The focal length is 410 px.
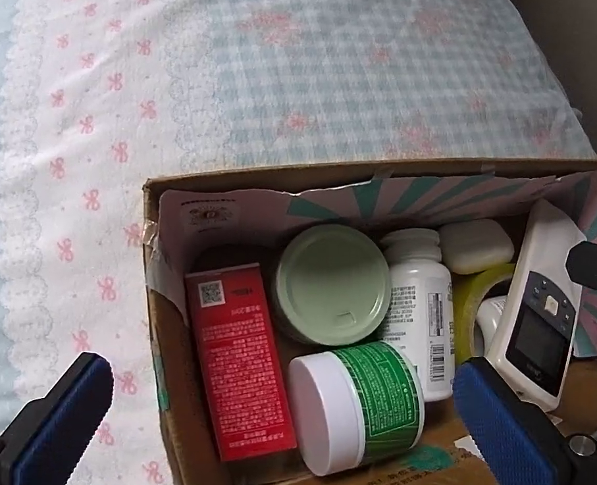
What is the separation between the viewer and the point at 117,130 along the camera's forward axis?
0.862ft

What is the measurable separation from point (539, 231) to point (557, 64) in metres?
0.509

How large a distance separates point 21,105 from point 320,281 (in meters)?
0.264

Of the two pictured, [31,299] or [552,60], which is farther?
[552,60]

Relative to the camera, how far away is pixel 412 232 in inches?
9.88

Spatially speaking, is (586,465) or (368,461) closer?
(586,465)

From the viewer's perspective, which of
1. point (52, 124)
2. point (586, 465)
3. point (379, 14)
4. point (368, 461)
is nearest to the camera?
point (586, 465)

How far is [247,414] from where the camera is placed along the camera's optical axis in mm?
197

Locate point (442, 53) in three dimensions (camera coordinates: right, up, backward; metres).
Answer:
(0.141, 0.183, -0.348)

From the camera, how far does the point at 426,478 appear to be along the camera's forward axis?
7.09 inches

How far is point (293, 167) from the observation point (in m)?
0.175

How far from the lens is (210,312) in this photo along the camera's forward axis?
208mm

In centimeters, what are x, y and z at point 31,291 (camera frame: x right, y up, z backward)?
(-17.6, -3.2, -22.6)

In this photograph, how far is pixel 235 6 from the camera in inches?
12.20

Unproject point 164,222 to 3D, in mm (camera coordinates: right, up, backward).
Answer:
(-58, 9, -168)

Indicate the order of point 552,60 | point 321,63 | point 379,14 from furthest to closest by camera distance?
point 552,60
point 379,14
point 321,63

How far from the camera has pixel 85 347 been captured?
0.227 m

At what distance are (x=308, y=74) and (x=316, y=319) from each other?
19.6cm

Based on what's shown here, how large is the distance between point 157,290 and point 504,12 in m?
0.495

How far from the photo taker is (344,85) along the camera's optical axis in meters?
0.310

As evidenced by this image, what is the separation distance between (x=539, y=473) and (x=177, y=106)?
0.294 metres

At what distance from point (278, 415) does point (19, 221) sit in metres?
0.215
